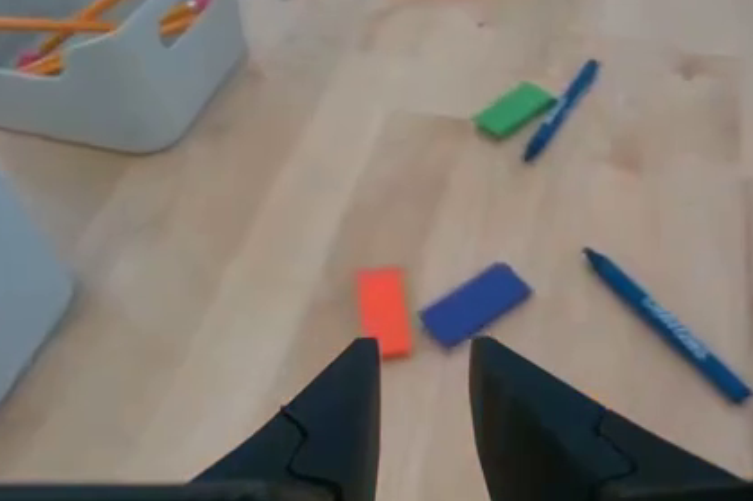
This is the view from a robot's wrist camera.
Would it be a mistake to describe the green eraser at (514,108) as being to the left of the red eraser at (381,311) in this photo?
=> Yes
After the red eraser at (381,311) and the green eraser at (514,108) trade places, the red eraser at (381,311) ends up on which side of where it started in the image, left or right?
=> Right
